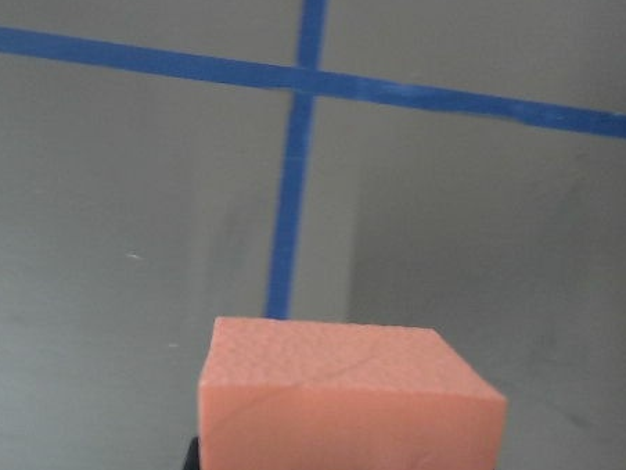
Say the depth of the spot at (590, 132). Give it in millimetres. 269 mm.
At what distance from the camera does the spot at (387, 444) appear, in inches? 4.8 in.
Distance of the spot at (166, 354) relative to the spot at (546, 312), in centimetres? 15.7 cm.
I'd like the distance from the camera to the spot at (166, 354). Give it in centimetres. 25.8 cm.
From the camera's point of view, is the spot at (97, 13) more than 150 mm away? Yes.
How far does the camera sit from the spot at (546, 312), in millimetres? 270 mm.
